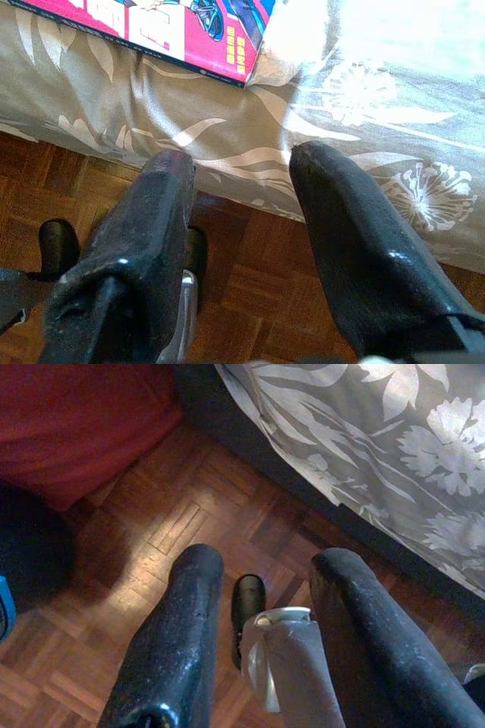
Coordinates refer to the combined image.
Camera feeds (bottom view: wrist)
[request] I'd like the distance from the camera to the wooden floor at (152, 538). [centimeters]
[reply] about 61.4 cm
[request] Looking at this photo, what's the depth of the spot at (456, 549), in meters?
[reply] about 0.380 m
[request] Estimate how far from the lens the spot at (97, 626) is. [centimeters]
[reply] about 61.1 cm
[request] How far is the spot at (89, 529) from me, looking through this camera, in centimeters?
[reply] about 60.6 cm
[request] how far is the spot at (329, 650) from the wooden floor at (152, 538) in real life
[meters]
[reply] about 0.568 m
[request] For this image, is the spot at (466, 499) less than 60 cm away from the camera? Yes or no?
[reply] yes
